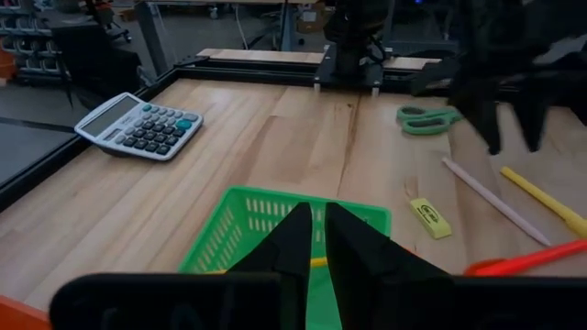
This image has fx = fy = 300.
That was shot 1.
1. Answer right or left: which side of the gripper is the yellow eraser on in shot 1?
Right
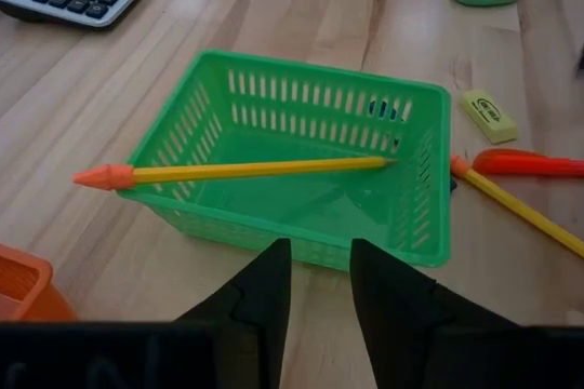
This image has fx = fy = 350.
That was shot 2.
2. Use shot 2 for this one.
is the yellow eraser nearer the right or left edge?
Right
